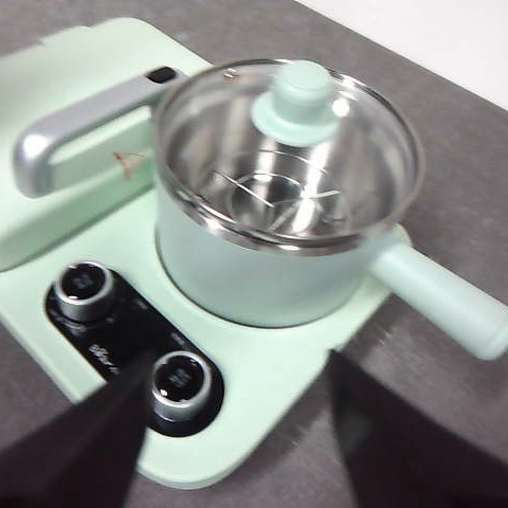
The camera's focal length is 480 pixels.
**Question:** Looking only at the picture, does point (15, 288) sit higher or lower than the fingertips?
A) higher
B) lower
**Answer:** A) higher

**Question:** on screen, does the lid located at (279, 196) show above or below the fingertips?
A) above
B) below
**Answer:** A) above

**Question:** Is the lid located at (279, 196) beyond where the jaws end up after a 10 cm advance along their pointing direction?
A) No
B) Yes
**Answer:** B) Yes

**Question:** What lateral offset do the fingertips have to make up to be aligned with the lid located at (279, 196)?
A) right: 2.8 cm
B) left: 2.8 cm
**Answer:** A) right: 2.8 cm

